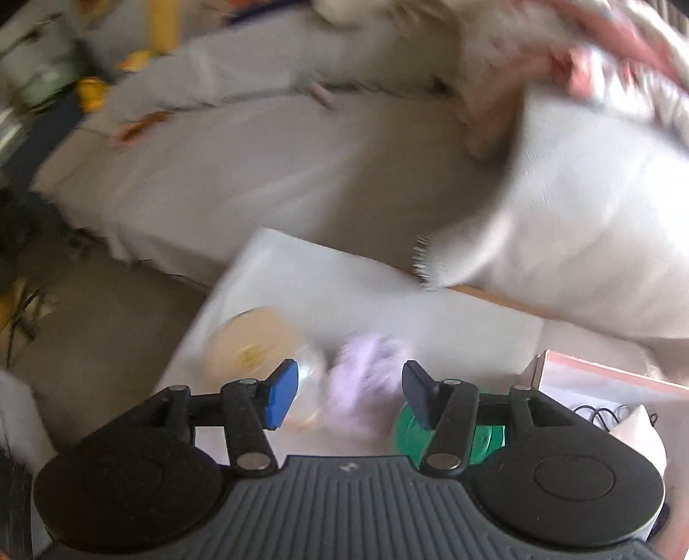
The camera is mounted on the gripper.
Pick the farther one: the spot at (219, 324) or the pillow at (581, 224). Answer: The spot at (219, 324)
Q: distance between the tan jar at (253, 344) and the pillow at (581, 224)? I need it in metres. Answer: 0.239 meters
How far into the scene is the green lid at (407, 435), counting from the camera? I need it in metres. Answer: 0.174 meters
camera to the tan jar at (253, 344) distance pls
I need it in metres. Answer: 0.209 meters
